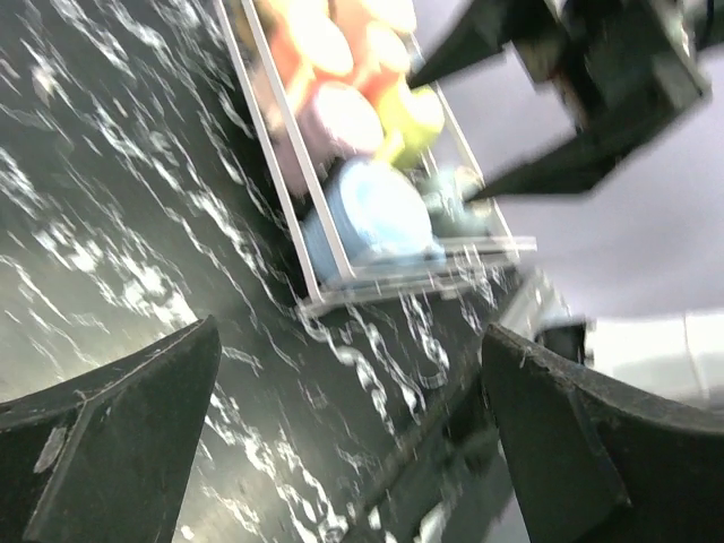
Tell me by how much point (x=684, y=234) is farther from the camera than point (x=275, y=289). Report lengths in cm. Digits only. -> 15
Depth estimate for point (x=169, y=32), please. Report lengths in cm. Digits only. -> 52
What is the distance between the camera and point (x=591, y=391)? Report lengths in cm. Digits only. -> 9
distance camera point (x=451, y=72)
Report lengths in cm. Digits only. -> 29
